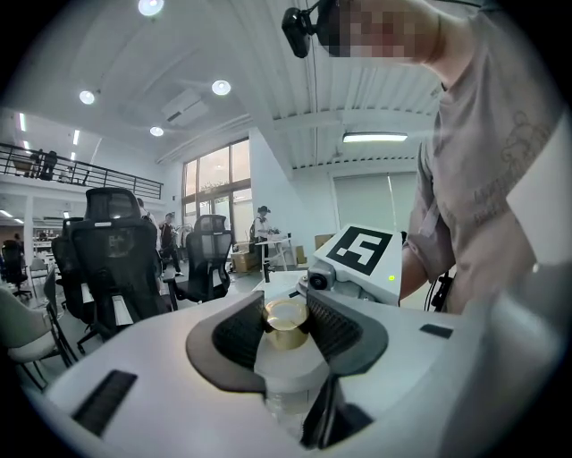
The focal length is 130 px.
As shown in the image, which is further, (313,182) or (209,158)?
(209,158)

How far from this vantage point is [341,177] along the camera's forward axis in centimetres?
326.2

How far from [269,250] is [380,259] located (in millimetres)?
3128

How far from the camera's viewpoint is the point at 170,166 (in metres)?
4.077

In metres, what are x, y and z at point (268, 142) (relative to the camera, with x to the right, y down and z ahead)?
(-0.266, -1.334, 1.886)

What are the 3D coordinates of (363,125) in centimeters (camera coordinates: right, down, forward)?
(126.9, -168.1, 171.0)

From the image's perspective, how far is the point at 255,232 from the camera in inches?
121.44

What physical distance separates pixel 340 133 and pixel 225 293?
282.3 cm

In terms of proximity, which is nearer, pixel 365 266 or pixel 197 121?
pixel 365 266

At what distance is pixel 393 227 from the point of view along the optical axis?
10.131ft

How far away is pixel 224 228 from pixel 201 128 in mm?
4122

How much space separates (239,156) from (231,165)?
0.388m

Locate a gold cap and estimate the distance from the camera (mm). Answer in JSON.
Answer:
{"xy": [287, 321], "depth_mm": 89}

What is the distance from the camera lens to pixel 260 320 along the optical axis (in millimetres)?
94

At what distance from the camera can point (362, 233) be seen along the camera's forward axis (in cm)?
13.0

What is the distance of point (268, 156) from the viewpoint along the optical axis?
3470mm

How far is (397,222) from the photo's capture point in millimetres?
3062

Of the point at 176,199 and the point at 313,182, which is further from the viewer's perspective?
the point at 176,199
